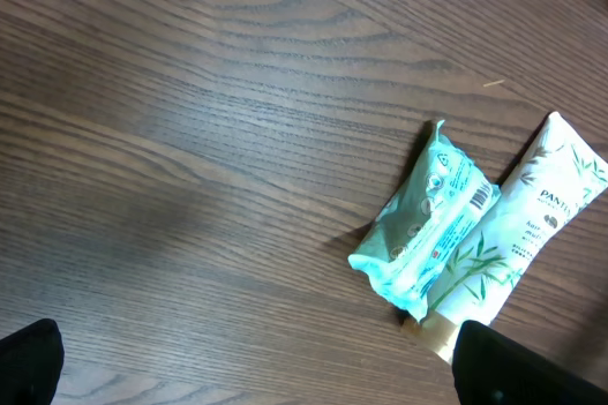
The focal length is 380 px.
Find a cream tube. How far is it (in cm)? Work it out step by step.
Position in the image: (562, 177)
Edges: (437, 352), (585, 143)
Size in pixels = √((585 - 437)² + (352 - 143)²) = 256 px
True size ≈ 20.8 cm
Depth = focal length × true size / size in pixels = 380 × 20.8 / 256 = 30.9 cm
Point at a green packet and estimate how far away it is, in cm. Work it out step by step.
Position in the image: (436, 208)
Edges: (381, 294), (470, 160)
Size in pixels = √((470 - 381)² + (294 - 160)²) = 161 px
True size ≈ 11.7 cm
Depth = focal length × true size / size in pixels = 380 × 11.7 / 161 = 27.6 cm
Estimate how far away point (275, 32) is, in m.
0.235
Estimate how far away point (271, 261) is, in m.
0.270
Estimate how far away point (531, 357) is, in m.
0.072
